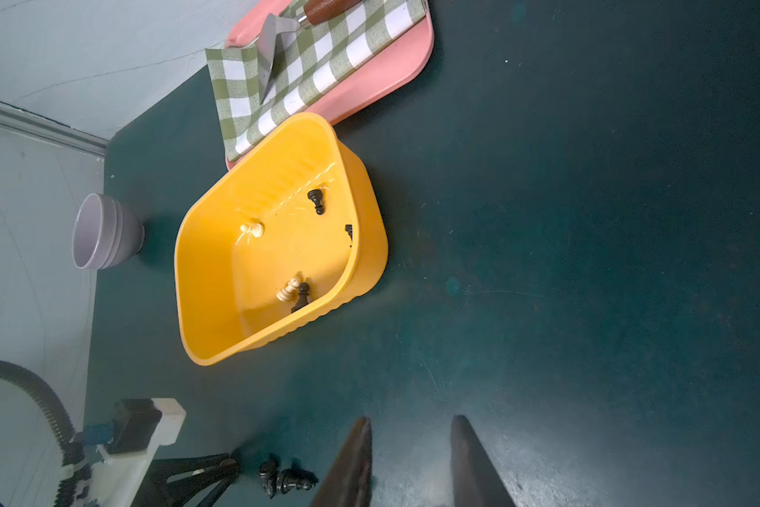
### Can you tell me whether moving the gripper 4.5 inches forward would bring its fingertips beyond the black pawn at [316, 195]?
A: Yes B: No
B

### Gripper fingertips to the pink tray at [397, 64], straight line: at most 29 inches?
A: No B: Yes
B

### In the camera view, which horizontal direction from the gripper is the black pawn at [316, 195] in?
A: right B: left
B

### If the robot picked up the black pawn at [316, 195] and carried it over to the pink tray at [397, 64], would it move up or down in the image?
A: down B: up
B

